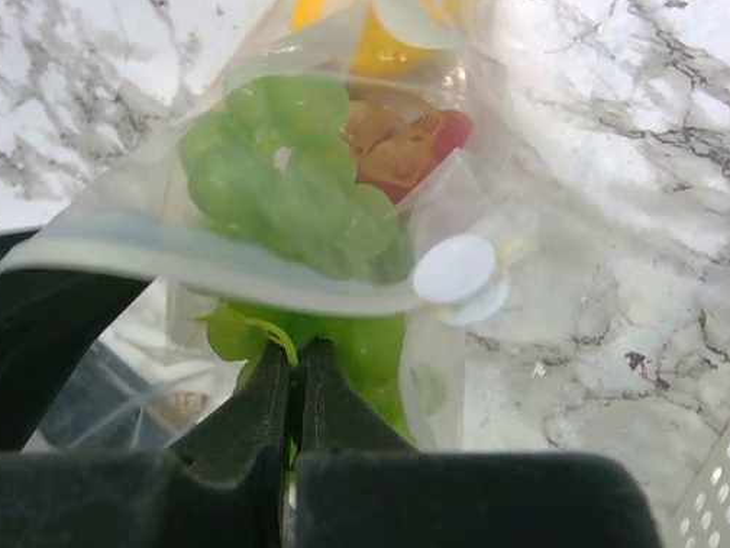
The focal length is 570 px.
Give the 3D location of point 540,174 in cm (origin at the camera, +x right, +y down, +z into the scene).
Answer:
(8.7, -4.9, 28.7)

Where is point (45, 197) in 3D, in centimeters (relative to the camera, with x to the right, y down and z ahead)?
(-22.9, -5.5, 39.2)

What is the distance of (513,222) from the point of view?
0.296m

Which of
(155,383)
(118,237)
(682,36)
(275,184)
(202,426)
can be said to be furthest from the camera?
(155,383)

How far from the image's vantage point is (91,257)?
112 millimetres

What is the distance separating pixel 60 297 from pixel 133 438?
333mm

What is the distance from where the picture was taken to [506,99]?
0.286 metres

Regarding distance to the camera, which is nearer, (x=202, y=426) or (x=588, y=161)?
(x=202, y=426)

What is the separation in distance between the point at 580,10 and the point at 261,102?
18.7 cm

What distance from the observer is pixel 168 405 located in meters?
0.390

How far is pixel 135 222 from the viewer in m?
0.119

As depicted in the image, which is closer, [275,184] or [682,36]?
[275,184]

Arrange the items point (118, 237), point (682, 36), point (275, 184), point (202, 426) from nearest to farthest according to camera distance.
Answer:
point (202, 426) → point (118, 237) → point (275, 184) → point (682, 36)

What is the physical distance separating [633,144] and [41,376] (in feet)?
0.860

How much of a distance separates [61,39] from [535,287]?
0.338 metres

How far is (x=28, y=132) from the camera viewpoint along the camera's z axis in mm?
386

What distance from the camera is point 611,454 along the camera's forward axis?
0.988ft

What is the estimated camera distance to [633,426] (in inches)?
11.62

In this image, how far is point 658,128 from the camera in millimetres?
268

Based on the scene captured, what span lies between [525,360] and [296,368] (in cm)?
21.3

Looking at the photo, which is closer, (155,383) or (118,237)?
(118,237)

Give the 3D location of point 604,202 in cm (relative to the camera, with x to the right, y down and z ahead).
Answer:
(11.5, -3.5, 28.0)

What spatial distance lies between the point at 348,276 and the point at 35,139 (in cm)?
34.7
